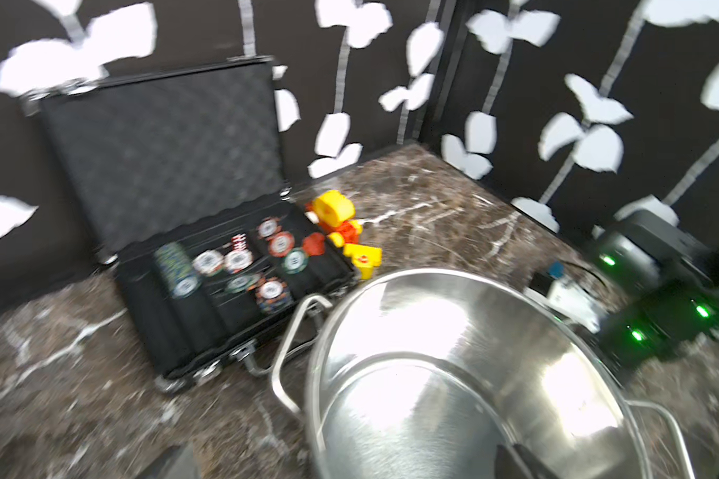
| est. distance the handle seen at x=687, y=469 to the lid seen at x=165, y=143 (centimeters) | 60 |
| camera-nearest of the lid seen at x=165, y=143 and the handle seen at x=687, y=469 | handle |
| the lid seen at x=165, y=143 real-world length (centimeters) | 28 |
